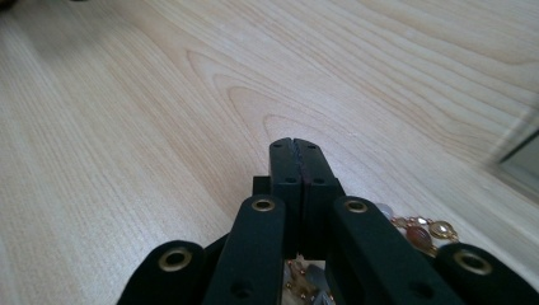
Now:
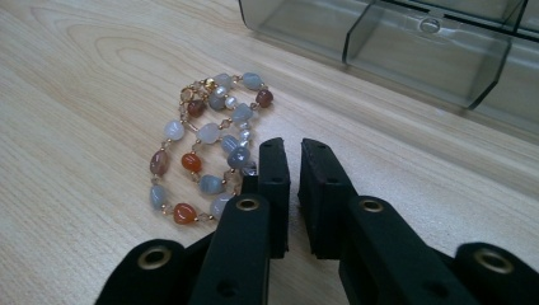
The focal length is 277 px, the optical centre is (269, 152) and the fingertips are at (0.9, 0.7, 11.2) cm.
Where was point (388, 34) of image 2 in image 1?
out of view
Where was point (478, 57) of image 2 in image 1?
out of view
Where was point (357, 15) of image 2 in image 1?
out of view
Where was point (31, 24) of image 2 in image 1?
[186, 74]
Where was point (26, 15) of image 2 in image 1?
[180, 60]
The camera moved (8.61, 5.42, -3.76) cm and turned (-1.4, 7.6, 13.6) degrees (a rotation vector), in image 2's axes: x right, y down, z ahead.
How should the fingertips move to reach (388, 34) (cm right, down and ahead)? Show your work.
In image 1: out of view, so can't triangulate
Estimated depth ≈ 15.5 cm
Right of the camera = (x - centre x) * depth / focal length = (388 - 269) * 15.5 / 277 = 6.7 cm
Down from the camera = (y - centre y) * depth / focal length = (34 - 152) * 15.5 / 277 = -6.6 cm
Offset = (right, down, depth) - fingertips = (6.7, -6.6, 15.5) - (0.9, 0.7, 11.2) = (5.8, -7.3, 4.3) cm
Between the fingers? no
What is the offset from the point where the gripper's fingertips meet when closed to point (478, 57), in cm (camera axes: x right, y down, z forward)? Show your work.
In image 1: out of view, so can't triangulate
Estimated depth ≈ 14.1 cm
Right of the camera ≈ 10.8 cm
Down from the camera ≈ -4.9 cm
Offset = (right, down, depth) - fingertips = (10.8, -4.9, 14.1) - (0.9, 0.7, 11.2) = (9.9, -5.6, 2.9) cm
Between the fingers? no
